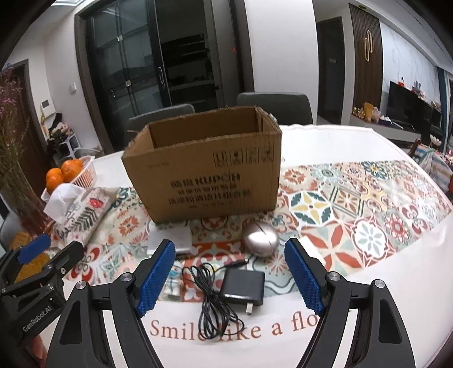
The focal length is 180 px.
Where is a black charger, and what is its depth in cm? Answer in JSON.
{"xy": [243, 286], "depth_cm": 18.5}
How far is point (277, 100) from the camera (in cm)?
72.1
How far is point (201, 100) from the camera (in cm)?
290.5
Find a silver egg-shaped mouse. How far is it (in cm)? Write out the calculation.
Position in the image: (260, 239)
Edge pixels: (241, 239), (279, 239)
Apparent size = 279 - 241 = 38 px
True size ~ 5.4 cm
Depth = focal length * true size / apparent size = 180 * 5.4 / 38 = 25.6 cm
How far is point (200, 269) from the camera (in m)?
0.211
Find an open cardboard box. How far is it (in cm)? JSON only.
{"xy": [204, 164], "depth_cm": 22.9}
